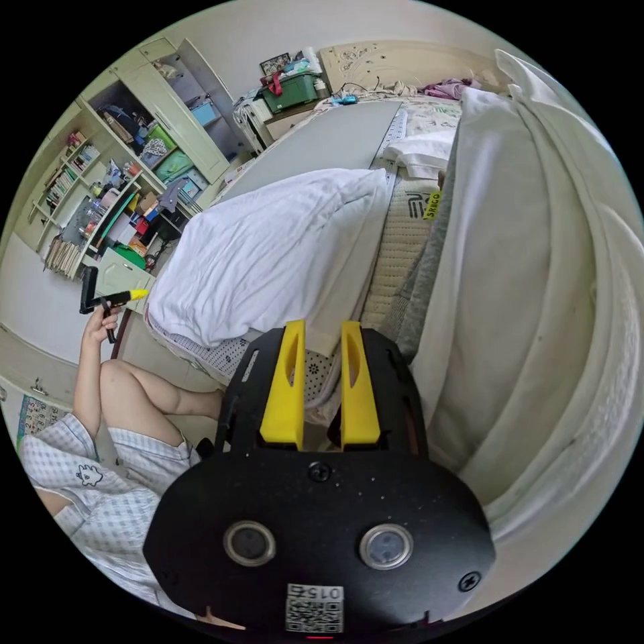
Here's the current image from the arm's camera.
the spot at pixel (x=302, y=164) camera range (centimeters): 46
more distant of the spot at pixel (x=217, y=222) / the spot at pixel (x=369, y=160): spot at pixel (x=217, y=222)
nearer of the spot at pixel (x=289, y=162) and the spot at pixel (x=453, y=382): spot at pixel (x=453, y=382)
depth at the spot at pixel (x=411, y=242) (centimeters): 27
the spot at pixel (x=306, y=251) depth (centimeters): 32
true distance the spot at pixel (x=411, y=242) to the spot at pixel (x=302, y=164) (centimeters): 46
